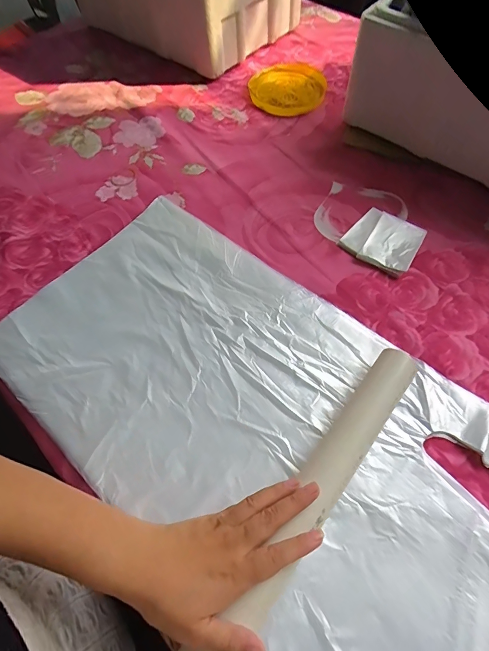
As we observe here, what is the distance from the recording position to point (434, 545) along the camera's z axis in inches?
12.84

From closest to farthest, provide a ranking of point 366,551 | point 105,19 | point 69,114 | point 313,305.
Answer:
point 366,551
point 313,305
point 69,114
point 105,19

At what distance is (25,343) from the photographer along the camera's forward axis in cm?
43.3

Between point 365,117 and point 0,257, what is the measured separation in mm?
574

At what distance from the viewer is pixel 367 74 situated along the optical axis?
539mm

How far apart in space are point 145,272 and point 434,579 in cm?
43.9

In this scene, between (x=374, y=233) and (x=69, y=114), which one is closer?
(x=374, y=233)

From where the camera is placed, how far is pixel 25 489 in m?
0.279

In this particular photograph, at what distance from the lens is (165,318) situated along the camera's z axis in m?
0.453

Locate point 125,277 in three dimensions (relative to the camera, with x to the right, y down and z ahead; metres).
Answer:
(-0.153, -0.062, 0.484)

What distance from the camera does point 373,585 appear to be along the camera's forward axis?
1.036 ft

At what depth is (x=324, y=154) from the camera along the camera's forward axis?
59.3 cm

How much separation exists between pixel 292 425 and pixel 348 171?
0.403m

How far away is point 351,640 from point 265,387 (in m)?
0.221

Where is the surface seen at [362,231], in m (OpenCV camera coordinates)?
(0.157, -0.126, 0.500)

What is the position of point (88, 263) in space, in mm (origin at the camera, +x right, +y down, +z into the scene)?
(-207, -82, 499)

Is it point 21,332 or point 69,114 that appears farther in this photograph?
point 69,114

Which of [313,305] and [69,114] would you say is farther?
[69,114]

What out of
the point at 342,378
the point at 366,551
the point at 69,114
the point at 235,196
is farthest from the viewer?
the point at 69,114

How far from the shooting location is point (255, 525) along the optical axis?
29.8cm

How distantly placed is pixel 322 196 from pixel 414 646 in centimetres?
50.9

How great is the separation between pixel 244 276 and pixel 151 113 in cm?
40.1

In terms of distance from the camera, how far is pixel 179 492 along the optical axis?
0.360 metres
